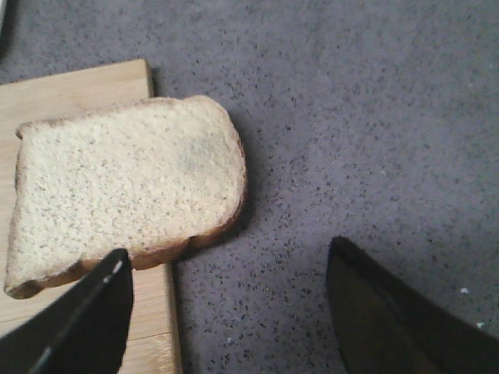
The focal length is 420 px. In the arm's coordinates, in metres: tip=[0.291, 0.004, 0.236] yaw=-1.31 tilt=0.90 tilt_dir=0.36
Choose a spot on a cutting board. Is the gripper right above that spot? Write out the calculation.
Cutting board: pixel (7, 136)
Going straight down, the gripper lands at: (267, 340)
Offset right in the picture ≈ -0.173 m
Offset up in the picture ≈ 0.137 m
Picture right, in the arm's axes = (cos(yaw), sin(yaw)) = (cos(-1.31), sin(-1.31)) = (0.258, -0.966)
Picture up, in the arm's axes = (-sin(yaw), cos(yaw)) = (0.966, 0.258)
Move = offset right * picture right + offset up * picture up = -0.173 * (0.258, -0.966) + 0.137 * (0.966, 0.258) = (0.088, 0.202) m
New position = tip + move = (0.291, 0.004) + (0.088, 0.202) = (0.379, 0.206) m
Distance to move = sqrt(0.088^2 + 0.202^2) = 0.220 m
Lined up (within 0.02 m)? 0.220 >= 0.02, so no
